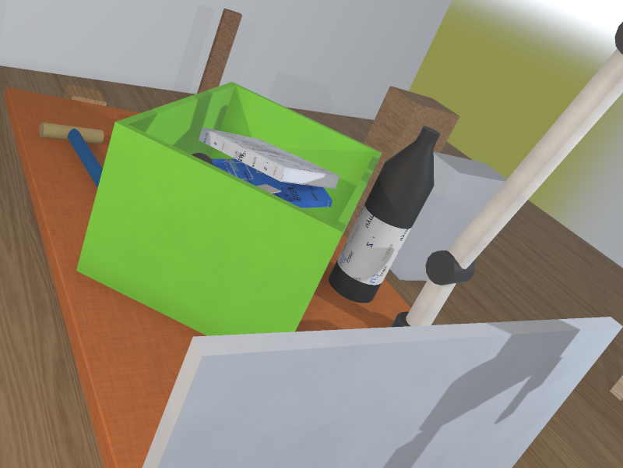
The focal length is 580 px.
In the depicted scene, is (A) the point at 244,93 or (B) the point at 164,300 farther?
(A) the point at 244,93

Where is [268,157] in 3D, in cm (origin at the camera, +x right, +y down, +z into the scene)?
(-6.3, -11.1, 84.5)

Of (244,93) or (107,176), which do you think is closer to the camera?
(107,176)

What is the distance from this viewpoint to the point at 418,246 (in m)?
2.919

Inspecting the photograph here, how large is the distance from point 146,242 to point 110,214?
0.059m

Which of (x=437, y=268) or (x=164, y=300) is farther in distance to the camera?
(x=437, y=268)

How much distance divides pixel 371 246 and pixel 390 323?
0.139 meters

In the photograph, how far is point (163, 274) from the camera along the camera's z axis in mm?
755

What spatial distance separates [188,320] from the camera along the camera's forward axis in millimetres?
772

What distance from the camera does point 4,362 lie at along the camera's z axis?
63.33 inches

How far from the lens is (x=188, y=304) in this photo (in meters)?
0.763

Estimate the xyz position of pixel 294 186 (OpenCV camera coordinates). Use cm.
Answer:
(-2.5, -7.1, 87.9)

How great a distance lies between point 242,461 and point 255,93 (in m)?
0.698

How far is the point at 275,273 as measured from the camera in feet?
2.352

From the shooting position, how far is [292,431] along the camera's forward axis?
0.524 m

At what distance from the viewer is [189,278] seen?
2.454 ft

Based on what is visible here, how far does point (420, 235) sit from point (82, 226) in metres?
2.221
